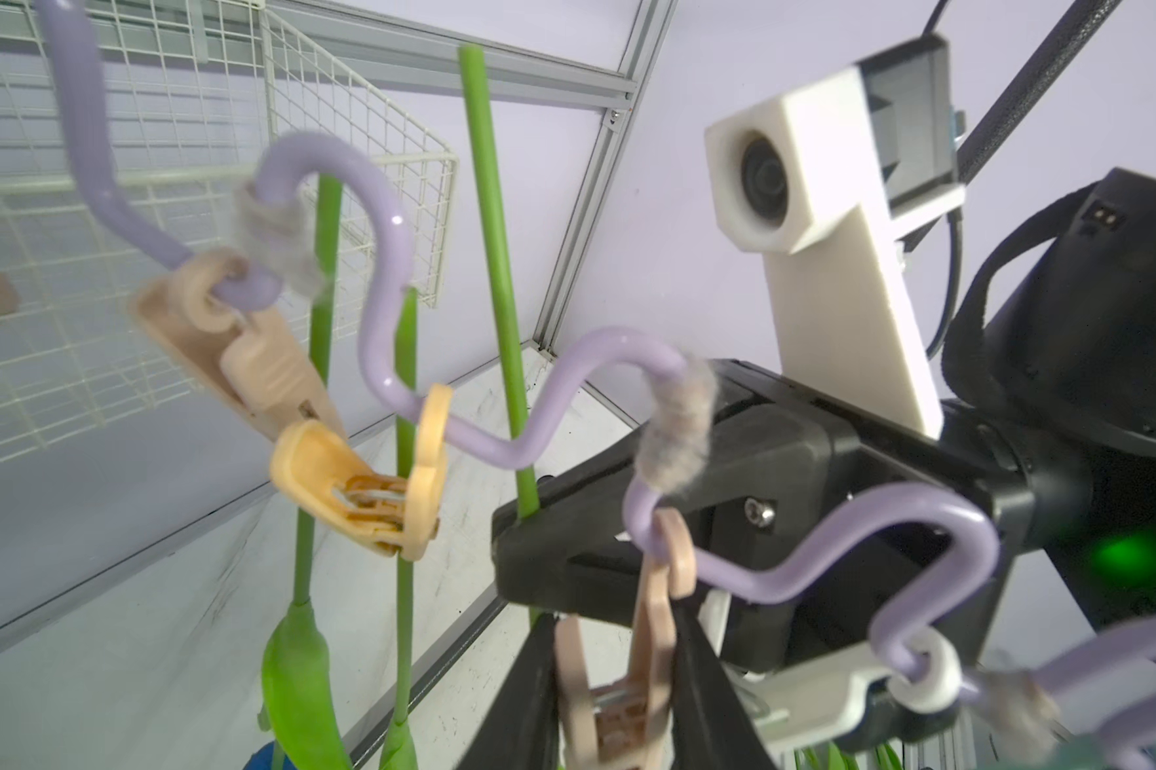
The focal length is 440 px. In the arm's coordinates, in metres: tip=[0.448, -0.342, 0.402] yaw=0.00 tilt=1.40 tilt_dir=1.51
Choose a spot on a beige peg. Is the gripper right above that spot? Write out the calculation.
Beige peg: at (599, 721)
Spot straight below the gripper: below the picture
Offset right in the picture ≈ -0.006 m
Offset up in the picture ≈ -0.017 m (measured in the arm's xy plane; from this camera angle, the point appears above the landing spot)
Picture right, in the arm's axes = (cos(yaw), sin(yaw)) = (cos(0.00), sin(0.00)) = (1.000, 0.000)
Picture up, in the arm's axes = (-sin(yaw), cos(yaw)) = (0.000, 1.000)
Move = offset right * picture right + offset up * picture up = -0.006 * (1.000, 0.000) + (-0.017) * (0.000, 1.000) = (-0.006, -0.017) m
New position = tip + move = (0.448, -0.342) + (-0.006, -0.017) = (0.442, -0.359) m
Distance to move = sqrt((-0.006)^2 + (-0.017)^2) = 0.018 m
Lined up (within 0.02 m)? 0.018 < 0.02, so yes
